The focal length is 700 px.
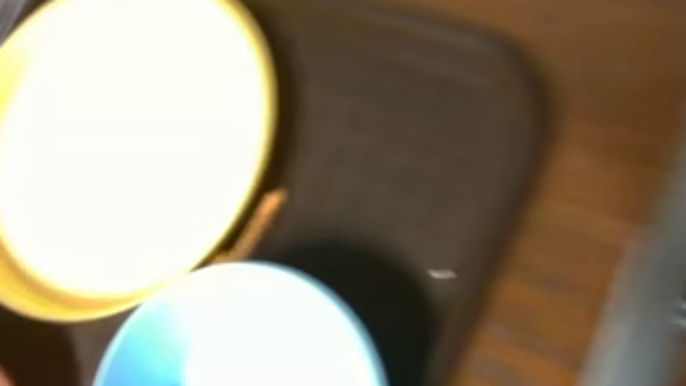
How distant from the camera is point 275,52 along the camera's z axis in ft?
1.203

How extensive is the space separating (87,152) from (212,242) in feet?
0.324

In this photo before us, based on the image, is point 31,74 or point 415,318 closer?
point 415,318

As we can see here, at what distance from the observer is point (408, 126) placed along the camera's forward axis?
0.333 metres

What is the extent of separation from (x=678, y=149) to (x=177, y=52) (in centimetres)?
25.0

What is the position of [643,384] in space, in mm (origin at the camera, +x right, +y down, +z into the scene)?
(106, 68, 245)

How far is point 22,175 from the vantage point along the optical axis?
0.379 meters

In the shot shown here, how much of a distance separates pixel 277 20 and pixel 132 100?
0.290ft

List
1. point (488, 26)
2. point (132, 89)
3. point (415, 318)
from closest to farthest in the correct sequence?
point (415, 318), point (488, 26), point (132, 89)

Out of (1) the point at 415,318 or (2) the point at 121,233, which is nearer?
(1) the point at 415,318

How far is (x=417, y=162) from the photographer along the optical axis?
0.326m

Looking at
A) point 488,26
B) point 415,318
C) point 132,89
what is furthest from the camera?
point 132,89

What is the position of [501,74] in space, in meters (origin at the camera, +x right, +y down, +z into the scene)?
(0.073, -0.054, 0.326)

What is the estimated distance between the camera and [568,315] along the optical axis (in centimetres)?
28.7

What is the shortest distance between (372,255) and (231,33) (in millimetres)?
135

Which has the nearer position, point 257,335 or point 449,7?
point 257,335

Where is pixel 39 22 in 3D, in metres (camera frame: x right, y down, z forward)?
(-0.168, -0.094, 0.389)

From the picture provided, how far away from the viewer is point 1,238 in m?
0.368

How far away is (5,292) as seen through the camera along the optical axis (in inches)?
13.52

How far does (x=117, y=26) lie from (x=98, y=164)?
79 millimetres

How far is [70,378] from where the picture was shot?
336 millimetres

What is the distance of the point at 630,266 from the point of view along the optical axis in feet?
0.942

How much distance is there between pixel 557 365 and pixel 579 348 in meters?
0.011
